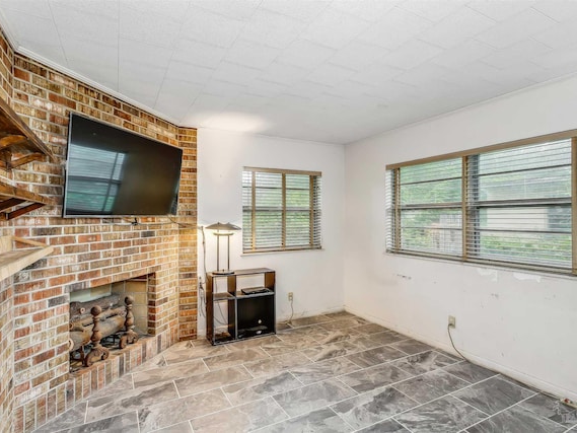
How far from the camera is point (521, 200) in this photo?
2918mm

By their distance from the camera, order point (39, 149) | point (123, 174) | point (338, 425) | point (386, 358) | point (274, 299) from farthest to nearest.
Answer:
point (274, 299) → point (386, 358) → point (123, 174) → point (338, 425) → point (39, 149)

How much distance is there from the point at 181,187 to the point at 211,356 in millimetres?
1886

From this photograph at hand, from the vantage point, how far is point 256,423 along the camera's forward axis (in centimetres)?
228

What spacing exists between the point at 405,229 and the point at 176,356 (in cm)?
296

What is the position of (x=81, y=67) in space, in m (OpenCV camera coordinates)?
(-1.48, -1.07, 2.35)

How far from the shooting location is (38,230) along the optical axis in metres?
2.20

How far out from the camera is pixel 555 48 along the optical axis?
215 centimetres

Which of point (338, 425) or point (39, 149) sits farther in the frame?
point (338, 425)

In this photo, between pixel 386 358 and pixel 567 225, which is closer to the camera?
pixel 567 225

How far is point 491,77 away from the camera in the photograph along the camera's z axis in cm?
258

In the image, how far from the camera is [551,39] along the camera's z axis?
204cm

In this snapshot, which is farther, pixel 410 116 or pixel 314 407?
pixel 410 116

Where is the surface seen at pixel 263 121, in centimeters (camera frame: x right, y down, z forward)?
(-29, -106, 369)

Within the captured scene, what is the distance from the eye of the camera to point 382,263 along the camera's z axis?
429 centimetres

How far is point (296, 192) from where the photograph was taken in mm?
4646

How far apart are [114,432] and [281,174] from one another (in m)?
3.25

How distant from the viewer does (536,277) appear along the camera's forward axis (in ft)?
9.09

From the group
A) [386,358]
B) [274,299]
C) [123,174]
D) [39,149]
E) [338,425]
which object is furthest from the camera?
[274,299]

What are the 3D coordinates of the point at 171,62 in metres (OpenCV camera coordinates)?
(-0.82, -1.08, 2.30)

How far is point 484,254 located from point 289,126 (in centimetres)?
246

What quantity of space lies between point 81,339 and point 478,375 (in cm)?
345

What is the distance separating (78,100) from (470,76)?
301 centimetres
